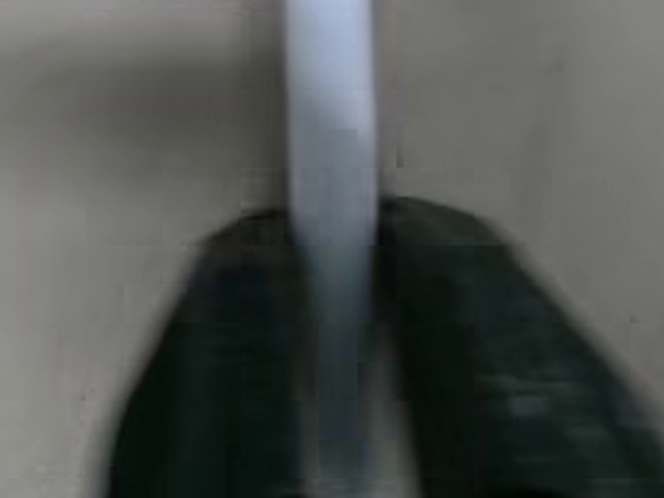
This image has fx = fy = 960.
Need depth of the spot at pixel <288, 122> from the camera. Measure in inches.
It's 4.0in away.
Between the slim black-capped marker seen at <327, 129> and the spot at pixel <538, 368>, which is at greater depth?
That would be the slim black-capped marker seen at <327, 129>.
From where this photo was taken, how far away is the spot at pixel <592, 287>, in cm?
About 11.3cm from the camera.
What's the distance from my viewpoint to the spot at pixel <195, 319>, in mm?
That's 77mm.
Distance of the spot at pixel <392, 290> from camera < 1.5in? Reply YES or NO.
NO
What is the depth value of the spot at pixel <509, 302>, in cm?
That's 7.9cm.
